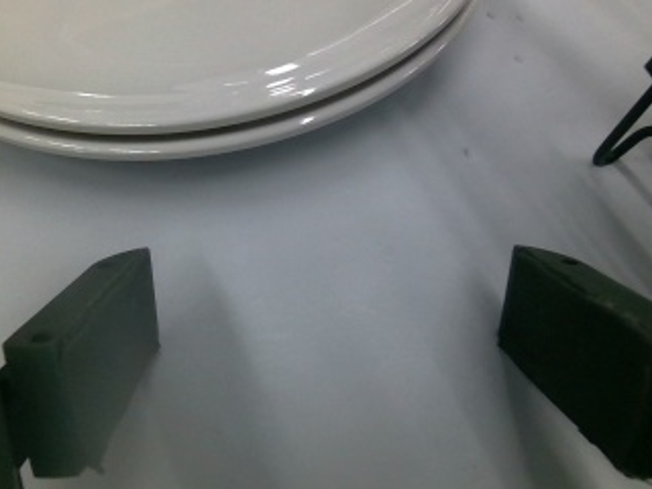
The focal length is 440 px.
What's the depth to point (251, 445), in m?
0.092 metres.

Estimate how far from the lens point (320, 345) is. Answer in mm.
103 millimetres.

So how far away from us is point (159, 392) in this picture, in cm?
9.6 centimetres.

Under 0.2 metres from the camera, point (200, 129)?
Yes.

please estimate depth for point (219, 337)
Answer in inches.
4.0 inches.

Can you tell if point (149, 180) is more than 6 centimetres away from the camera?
Yes.

